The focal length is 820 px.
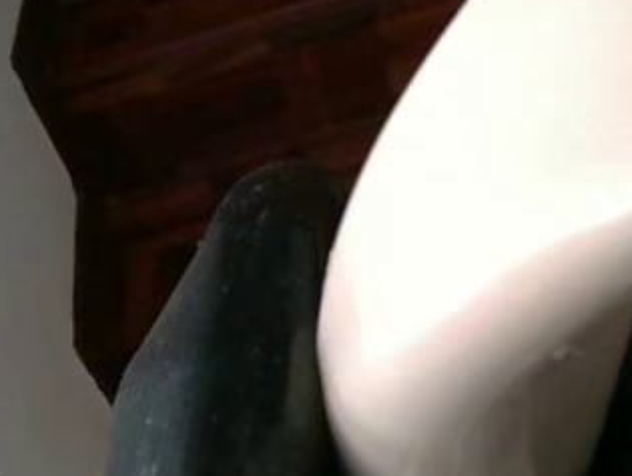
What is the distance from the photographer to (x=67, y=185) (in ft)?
2.755

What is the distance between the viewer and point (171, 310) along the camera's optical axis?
0.068 m

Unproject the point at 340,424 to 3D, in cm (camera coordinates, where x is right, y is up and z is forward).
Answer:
(0.2, -1.3, 5.8)

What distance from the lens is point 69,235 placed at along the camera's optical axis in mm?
794

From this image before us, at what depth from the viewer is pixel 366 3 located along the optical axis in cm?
84.6

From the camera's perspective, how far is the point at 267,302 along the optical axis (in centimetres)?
6.3

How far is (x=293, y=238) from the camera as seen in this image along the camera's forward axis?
6.7 centimetres

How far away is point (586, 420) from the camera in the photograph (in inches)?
2.39

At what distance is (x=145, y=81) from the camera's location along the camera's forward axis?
2.841ft

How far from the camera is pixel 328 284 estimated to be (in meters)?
0.062
